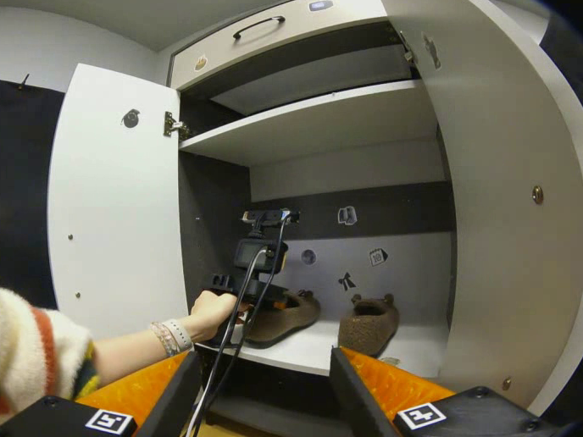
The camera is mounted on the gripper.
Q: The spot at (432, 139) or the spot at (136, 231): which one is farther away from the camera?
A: spot at (432, 139)
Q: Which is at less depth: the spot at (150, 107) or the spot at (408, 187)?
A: spot at (150, 107)
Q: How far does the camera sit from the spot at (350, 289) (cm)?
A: 61.7
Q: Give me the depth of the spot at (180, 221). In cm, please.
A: 51.2
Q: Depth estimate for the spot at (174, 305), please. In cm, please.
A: 45.4
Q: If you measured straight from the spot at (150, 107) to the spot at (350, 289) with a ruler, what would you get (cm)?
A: 64.3
